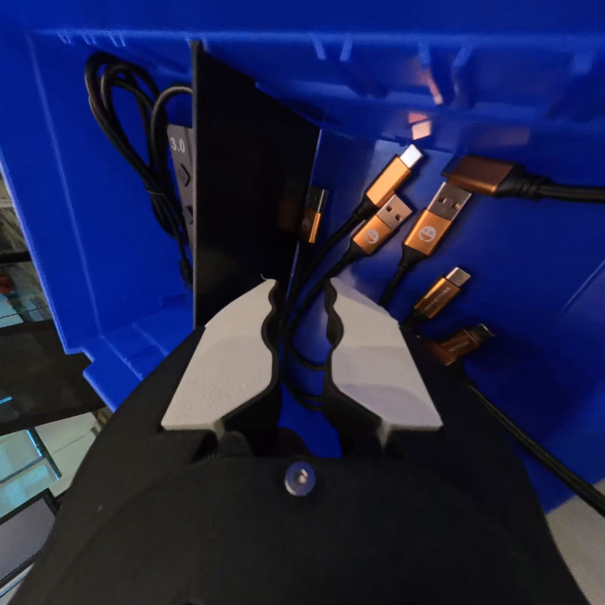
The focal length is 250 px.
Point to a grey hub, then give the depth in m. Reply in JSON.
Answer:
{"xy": [181, 176], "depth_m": 0.147}

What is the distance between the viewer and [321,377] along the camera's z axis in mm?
194

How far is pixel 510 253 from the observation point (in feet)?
0.355

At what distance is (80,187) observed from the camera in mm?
170

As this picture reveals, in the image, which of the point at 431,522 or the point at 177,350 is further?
the point at 177,350

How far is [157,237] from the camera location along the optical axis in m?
0.223

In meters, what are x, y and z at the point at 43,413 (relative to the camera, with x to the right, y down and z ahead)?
(-0.898, 0.385, 0.879)

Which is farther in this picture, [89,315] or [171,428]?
[89,315]

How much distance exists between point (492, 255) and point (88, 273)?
0.264 metres

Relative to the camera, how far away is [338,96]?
0.275 feet

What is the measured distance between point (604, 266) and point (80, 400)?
1.287 metres

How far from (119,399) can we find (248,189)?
0.176 meters

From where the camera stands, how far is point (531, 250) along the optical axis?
10.4cm

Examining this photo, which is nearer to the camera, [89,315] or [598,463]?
[598,463]

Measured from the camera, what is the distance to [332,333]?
103mm

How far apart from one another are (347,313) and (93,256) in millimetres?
205

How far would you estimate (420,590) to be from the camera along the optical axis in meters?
0.037

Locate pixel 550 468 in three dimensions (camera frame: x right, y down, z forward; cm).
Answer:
(7.5, 5.0, 7.7)

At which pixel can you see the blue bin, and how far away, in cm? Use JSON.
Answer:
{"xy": [523, 278], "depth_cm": 10.8}

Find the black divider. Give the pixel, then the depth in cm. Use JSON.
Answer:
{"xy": [249, 196], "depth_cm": 11.7}

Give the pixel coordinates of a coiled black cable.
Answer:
(131, 157)
